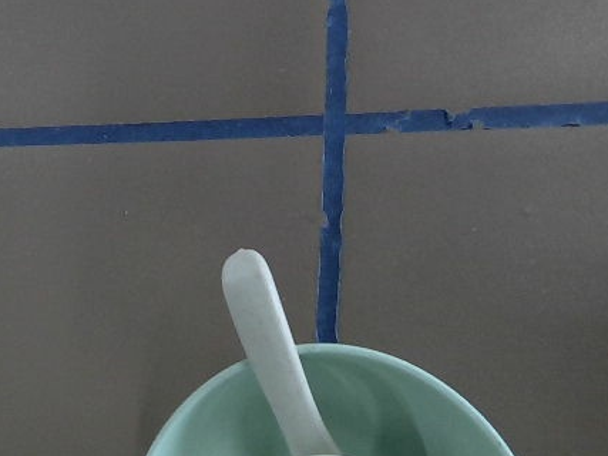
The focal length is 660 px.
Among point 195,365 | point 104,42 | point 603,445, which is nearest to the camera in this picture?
point 603,445

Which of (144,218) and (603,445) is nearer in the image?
(603,445)

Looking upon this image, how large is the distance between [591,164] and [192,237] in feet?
0.566

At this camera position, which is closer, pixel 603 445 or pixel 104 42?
pixel 603 445

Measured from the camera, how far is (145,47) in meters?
0.329

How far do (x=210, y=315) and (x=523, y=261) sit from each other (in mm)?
135

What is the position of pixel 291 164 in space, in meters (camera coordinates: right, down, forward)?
(-0.006, -0.029, 0.300)

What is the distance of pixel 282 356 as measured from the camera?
0.218 m

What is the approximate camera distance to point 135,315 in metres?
0.299

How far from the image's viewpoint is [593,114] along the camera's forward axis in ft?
0.918

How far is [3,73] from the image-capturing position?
0.343m

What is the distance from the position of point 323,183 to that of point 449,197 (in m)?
0.054

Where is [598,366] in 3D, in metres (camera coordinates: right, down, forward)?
(0.113, 0.053, 0.258)

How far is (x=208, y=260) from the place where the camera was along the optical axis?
0.977ft

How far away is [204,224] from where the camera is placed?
0.991 feet

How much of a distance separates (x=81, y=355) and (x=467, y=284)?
176 mm

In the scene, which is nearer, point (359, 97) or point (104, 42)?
point (359, 97)

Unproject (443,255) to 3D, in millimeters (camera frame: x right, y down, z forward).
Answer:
(58, 12, 278)

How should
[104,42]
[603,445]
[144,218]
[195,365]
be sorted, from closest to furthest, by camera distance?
[603,445] < [195,365] < [144,218] < [104,42]

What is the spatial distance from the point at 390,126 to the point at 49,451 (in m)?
0.213

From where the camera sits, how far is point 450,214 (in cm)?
28.2

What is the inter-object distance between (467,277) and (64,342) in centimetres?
18.5

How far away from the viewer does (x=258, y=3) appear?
0.322m
